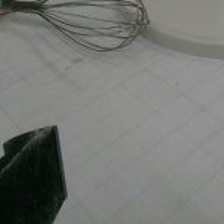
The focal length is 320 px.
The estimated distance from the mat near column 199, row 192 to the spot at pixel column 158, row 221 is 1 inch.
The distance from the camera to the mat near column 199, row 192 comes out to 6 inches.
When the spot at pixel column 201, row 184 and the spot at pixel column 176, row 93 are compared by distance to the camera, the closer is the spot at pixel column 201, row 184.
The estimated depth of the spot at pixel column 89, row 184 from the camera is 7 inches.
